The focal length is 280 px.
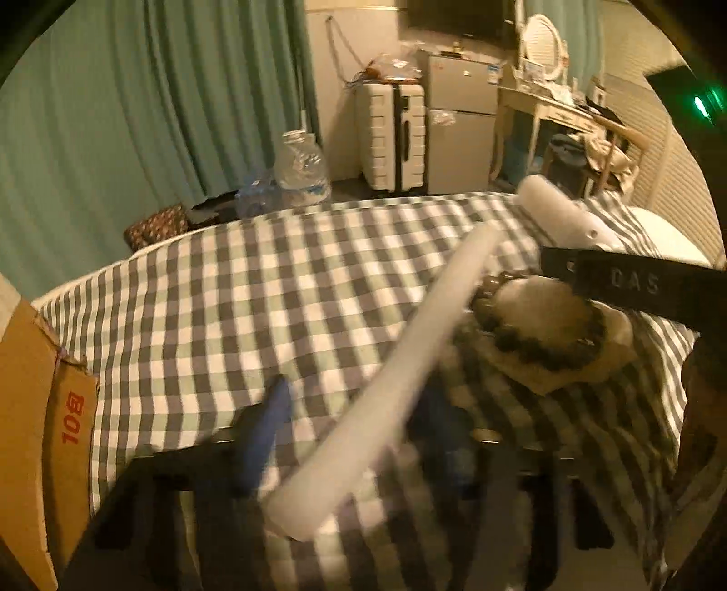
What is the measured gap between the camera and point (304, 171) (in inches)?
41.61

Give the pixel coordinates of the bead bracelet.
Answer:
(545, 350)

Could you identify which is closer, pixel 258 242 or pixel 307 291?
pixel 307 291

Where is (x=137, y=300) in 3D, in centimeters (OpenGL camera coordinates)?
(-13.9, 0.7, -14.1)

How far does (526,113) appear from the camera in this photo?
1022mm

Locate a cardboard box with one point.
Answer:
(46, 409)

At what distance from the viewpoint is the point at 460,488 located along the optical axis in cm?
6.1

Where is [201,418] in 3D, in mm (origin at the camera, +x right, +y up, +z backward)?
(-62, -44, -98)

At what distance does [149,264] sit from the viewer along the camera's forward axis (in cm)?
15.7

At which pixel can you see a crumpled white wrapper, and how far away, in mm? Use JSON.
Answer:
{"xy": [567, 318], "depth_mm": 88}

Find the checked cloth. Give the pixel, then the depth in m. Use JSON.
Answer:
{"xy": [226, 309], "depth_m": 0.133}

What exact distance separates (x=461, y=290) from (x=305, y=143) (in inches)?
45.36

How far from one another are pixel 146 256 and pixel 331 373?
0.163 metres

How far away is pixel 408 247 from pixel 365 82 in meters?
1.360

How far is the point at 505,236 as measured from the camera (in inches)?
6.13

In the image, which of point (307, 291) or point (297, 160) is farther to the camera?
point (297, 160)

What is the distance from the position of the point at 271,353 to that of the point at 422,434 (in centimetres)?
7.0

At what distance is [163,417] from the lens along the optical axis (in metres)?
0.097

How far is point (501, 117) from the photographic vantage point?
1.200 metres

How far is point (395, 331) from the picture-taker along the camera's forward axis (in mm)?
120

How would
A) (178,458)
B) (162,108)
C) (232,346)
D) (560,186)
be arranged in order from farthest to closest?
(560,186), (162,108), (232,346), (178,458)
